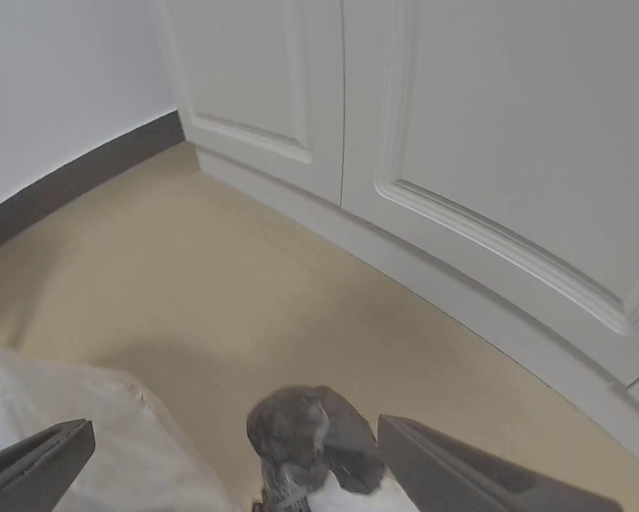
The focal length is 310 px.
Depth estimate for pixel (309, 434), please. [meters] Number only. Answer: 0.165
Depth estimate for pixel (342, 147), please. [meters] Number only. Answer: 0.362
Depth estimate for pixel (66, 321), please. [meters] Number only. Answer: 0.363
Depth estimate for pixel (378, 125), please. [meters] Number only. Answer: 0.315
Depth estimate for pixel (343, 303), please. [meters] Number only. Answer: 0.422
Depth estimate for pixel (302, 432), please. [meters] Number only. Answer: 0.168
